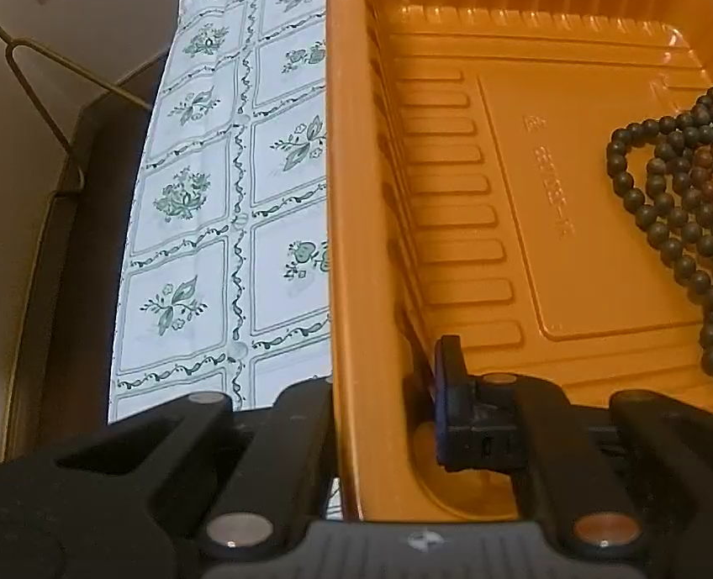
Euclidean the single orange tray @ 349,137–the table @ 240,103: 31 cm.
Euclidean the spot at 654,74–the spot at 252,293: 24 cm.
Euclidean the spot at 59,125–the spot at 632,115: 161 cm.
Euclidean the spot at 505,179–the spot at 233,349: 18 cm.
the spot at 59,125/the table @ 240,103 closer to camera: The table @ 240,103.
